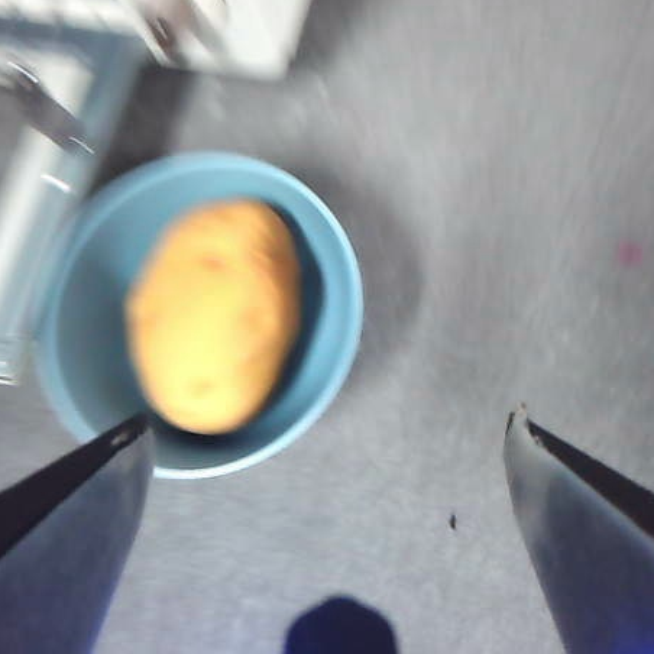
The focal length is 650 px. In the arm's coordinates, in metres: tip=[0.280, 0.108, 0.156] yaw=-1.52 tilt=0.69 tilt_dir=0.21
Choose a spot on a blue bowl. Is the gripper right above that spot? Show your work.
Blue bowl: pixel (84, 368)
Going straight down, the gripper lands at: (372, 471)
Gap right in the picture: about -0.111 m
Gap up in the picture: about 0.038 m
Picture right, in the arm's axes = (cos(yaw), sin(yaw)) = (cos(-1.52), sin(-1.52)) = (0.051, -0.999)
Picture up, in the arm's axes = (-sin(yaw), cos(yaw)) = (0.999, 0.051)
Move = gap right * picture right + gap up * picture up = -0.111 * (0.051, -0.999) + 0.038 * (0.999, 0.051) = (0.032, 0.113) m
Goal = tip + move = (0.280, 0.108) + (0.032, 0.113) = (0.312, 0.221) m
Distance to move = sqrt(0.032^2 + 0.113^2) = 0.117 m
Lined up (within 0.02 m)? 0.117 >= 0.02, so no
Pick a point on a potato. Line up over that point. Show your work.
Potato: pixel (213, 298)
Going straight down, the gripper lands at: (372, 471)
Gap right in the picture: about -0.054 m
Gap up in the picture: about 0.059 m
Picture right, in the arm's axes = (cos(yaw), sin(yaw)) = (cos(-1.52), sin(-1.52)) = (0.051, -0.999)
Picture up, in the arm's axes = (-sin(yaw), cos(yaw)) = (0.999, 0.051)
Move = gap right * picture right + gap up * picture up = -0.054 * (0.051, -0.999) + 0.059 * (0.999, 0.051) = (0.056, 0.057) m
Goal = tip + move = (0.280, 0.108) + (0.056, 0.057) = (0.336, 0.165) m
Distance to move = sqrt(0.056^2 + 0.057^2) = 0.080 m
Already lined up (within 0.02 m)? 0.080 >= 0.02, so no
